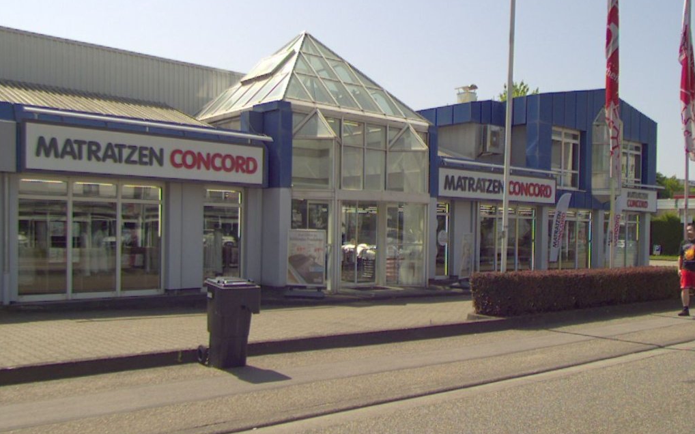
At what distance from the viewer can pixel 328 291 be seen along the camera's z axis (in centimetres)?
1666

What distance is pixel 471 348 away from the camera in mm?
9063

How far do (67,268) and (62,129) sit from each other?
279 centimetres

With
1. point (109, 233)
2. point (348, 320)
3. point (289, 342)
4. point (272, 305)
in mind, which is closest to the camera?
point (289, 342)

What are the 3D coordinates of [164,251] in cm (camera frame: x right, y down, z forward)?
(-418, 77, 1552)

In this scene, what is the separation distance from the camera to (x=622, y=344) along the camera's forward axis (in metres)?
9.72

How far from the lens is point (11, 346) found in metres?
8.39

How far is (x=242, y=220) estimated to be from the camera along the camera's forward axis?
16.9 meters

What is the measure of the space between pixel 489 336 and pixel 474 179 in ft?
39.3

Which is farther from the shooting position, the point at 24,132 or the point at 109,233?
the point at 109,233

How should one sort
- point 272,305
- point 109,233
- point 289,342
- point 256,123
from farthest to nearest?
1. point 256,123
2. point 109,233
3. point 272,305
4. point 289,342

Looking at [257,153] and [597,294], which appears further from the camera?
[257,153]

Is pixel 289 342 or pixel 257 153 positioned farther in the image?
pixel 257 153

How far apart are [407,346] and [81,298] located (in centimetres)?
827

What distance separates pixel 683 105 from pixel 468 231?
629 cm

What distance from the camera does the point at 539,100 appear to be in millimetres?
24718

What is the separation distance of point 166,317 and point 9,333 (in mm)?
2818

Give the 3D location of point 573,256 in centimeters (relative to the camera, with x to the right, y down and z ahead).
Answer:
(1023, 175, 3062)

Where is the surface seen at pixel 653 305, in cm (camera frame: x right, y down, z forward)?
(649, 180, 1431)

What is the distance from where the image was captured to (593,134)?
88.5 feet

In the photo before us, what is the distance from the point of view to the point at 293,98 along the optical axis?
55.8ft

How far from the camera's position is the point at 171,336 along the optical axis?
30.7 ft

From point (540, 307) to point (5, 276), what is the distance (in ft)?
33.2
